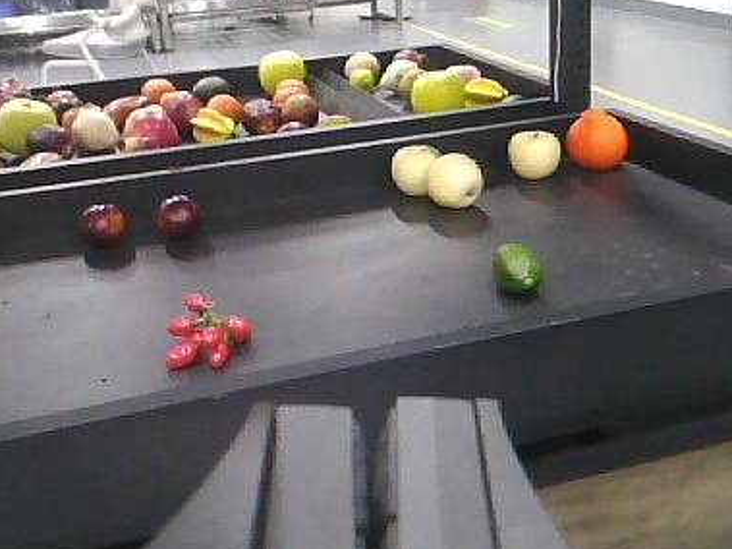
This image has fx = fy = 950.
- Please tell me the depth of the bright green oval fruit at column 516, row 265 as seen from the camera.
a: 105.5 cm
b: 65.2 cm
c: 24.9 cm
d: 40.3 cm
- a
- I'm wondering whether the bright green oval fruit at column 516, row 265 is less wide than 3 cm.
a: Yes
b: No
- b
